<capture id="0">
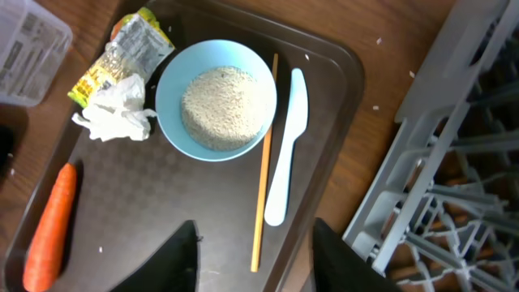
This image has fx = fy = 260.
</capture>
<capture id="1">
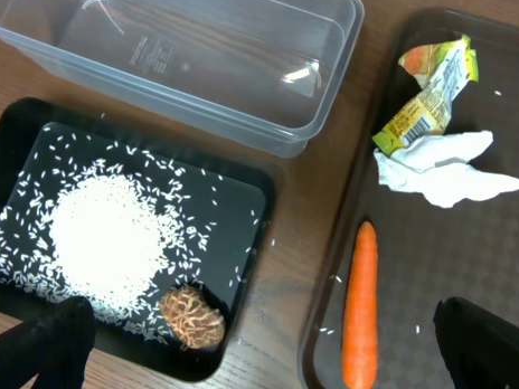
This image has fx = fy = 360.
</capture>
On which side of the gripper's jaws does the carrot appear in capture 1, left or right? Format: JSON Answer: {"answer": "right"}
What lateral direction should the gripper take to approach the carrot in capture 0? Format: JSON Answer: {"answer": "left"}
